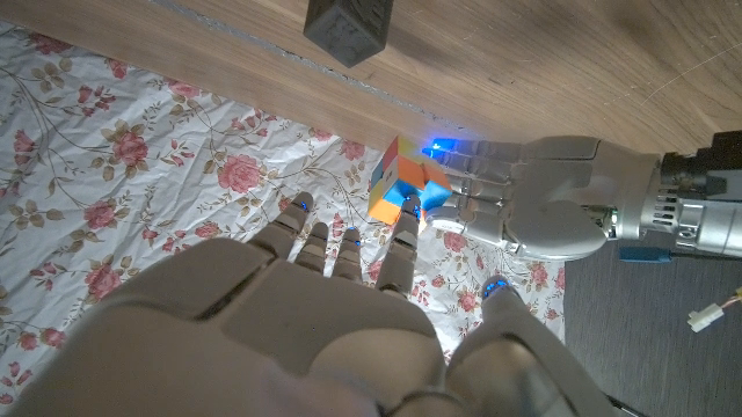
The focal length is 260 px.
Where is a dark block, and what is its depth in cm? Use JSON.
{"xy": [348, 26], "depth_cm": 20.9}
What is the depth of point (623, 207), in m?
0.192
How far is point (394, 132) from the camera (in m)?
0.546
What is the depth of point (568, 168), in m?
0.222
